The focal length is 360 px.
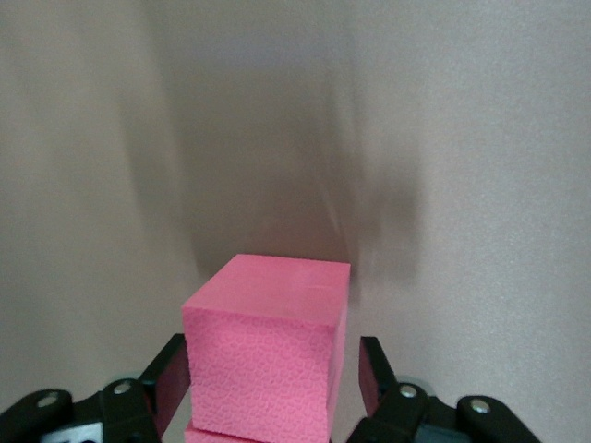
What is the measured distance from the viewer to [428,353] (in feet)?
0.589

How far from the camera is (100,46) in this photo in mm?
182

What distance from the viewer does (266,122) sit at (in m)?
0.169

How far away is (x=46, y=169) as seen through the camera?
214 mm

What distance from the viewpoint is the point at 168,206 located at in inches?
7.81

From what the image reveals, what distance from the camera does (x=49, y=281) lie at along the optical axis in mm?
242

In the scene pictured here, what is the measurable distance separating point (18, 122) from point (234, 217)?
145 millimetres

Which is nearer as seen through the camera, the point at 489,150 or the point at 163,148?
the point at 489,150

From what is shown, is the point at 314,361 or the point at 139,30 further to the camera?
the point at 139,30

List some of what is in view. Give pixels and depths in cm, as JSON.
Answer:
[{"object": "pink block", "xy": [263, 351], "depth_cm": 12.6}]

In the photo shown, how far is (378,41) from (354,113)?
2.9 cm

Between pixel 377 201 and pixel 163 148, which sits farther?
pixel 163 148

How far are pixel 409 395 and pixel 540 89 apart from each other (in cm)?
12.2

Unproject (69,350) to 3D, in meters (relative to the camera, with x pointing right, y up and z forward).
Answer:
(-0.166, -0.090, 0.257)

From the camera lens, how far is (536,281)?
15.6cm

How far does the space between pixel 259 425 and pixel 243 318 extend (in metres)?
0.046

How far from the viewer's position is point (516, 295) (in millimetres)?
160

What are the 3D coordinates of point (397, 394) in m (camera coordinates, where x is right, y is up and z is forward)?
(0.031, -0.052, 0.110)
